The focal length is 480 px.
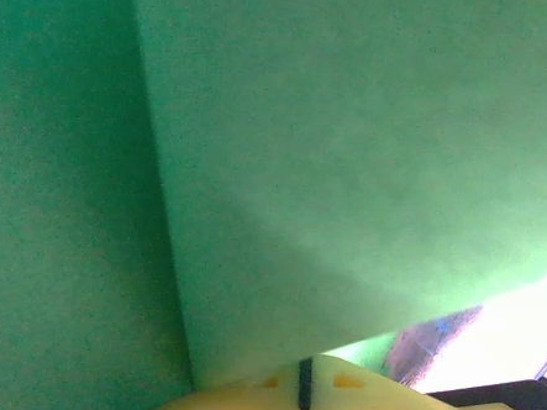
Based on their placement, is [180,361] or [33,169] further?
[180,361]

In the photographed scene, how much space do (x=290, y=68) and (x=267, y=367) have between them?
51mm

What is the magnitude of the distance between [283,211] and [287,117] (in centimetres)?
1.4

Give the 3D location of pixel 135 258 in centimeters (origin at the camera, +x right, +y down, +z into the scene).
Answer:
(-1.7, 0.6, 5.9)

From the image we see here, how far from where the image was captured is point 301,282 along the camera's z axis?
80mm

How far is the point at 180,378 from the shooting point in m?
0.075

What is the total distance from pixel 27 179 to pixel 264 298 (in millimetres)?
41

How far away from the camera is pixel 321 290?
0.276ft

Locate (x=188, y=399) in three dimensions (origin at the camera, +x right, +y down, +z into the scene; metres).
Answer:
(-0.012, 0.029, 0.071)

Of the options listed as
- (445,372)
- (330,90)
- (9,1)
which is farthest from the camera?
(445,372)

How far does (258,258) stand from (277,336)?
0.018 m

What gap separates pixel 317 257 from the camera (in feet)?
0.262

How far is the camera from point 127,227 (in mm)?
57

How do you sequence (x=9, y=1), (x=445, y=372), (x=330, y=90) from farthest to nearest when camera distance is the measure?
1. (x=445, y=372)
2. (x=330, y=90)
3. (x=9, y=1)

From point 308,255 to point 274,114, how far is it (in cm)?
2.5

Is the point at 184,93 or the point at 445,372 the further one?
the point at 445,372

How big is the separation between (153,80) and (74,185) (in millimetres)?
14

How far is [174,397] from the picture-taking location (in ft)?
0.246

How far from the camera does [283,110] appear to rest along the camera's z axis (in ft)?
0.212

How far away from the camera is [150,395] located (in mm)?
71

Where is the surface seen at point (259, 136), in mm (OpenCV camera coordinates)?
(-2, -9, 64)

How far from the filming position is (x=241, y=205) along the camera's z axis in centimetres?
6.7

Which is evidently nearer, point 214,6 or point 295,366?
point 214,6
